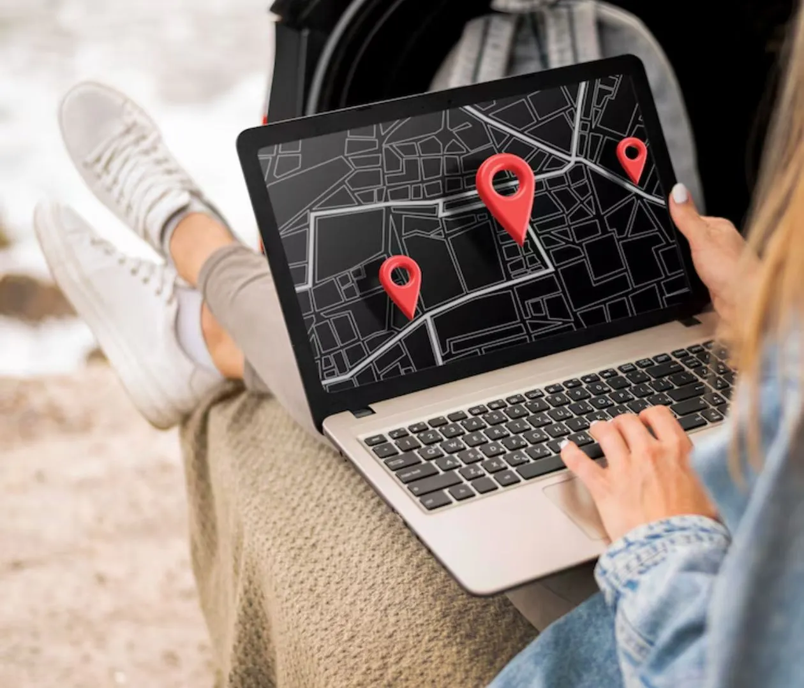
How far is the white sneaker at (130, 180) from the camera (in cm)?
126.0
